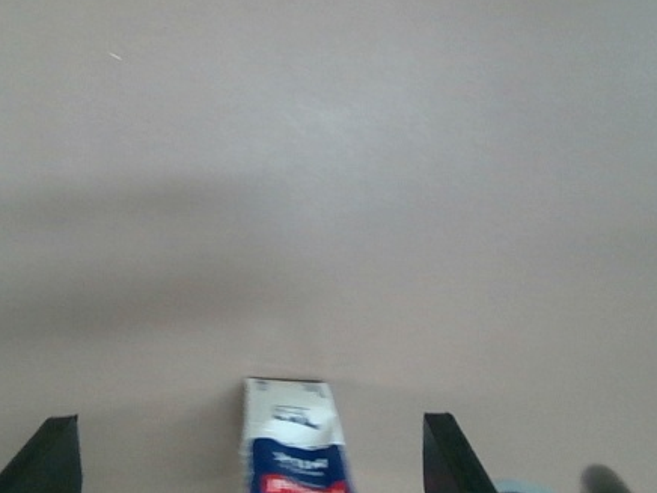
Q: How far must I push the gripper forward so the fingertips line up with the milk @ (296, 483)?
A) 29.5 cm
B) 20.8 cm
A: B) 20.8 cm
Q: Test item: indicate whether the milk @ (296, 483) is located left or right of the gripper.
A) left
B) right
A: B) right
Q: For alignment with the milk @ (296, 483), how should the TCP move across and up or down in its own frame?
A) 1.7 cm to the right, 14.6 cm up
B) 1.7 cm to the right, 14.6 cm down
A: B) 1.7 cm to the right, 14.6 cm down
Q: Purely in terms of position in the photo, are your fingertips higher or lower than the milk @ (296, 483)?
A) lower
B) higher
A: B) higher
